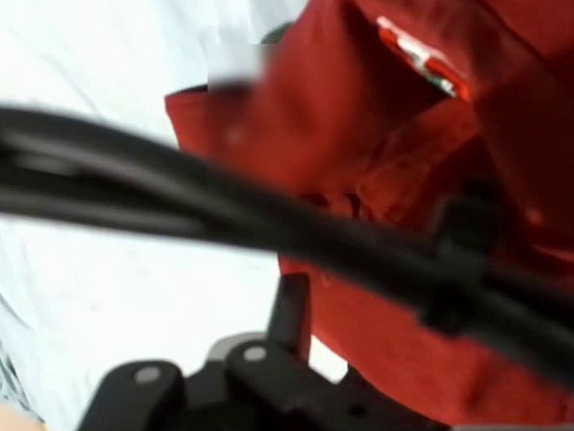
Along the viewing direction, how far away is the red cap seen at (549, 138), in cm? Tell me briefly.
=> The red cap seen at (549, 138) has a depth from the camera of 13.5 centimetres.
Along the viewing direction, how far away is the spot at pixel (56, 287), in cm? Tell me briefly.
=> The spot at pixel (56, 287) has a depth from the camera of 72.7 centimetres.
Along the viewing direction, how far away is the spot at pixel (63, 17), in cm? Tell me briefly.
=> The spot at pixel (63, 17) has a depth from the camera of 40.9 centimetres.
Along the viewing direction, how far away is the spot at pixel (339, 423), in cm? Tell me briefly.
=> The spot at pixel (339, 423) has a depth from the camera of 8.7 centimetres.
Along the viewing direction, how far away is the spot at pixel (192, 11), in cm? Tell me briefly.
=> The spot at pixel (192, 11) has a depth from the camera of 31.5 centimetres.
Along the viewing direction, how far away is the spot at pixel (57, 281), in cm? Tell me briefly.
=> The spot at pixel (57, 281) has a depth from the camera of 71.5 centimetres.
